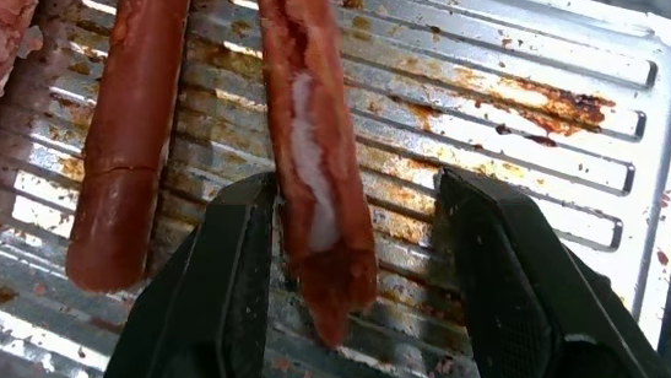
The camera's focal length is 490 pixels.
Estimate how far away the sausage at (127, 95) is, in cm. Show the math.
Physical size ≈ 1.6 cm
Edges: (100, 90), (174, 105)
Apparent size = √((174 - 100)² + (105 - 90)²) = 76 px
Distance = focal length · physical size / apparent size = 490 · 1.6 / 76 = 10.3 cm
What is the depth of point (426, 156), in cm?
11.2
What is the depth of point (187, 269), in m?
0.066
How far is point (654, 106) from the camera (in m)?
0.110
